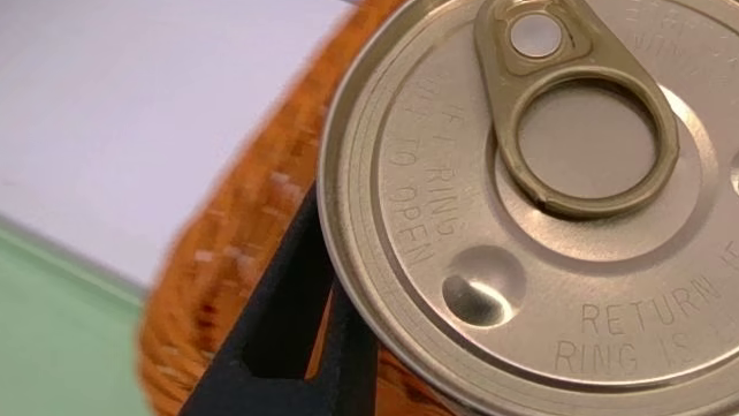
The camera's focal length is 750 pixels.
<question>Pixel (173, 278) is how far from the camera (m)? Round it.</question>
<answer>0.21 m</answer>
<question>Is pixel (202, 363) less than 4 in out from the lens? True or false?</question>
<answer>false</answer>
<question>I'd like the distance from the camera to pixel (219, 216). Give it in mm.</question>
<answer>217 mm</answer>
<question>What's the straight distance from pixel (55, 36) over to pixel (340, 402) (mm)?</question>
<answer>352 mm</answer>
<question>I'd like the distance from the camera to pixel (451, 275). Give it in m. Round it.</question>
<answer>0.08 m</answer>
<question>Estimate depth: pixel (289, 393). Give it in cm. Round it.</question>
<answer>8 cm</answer>
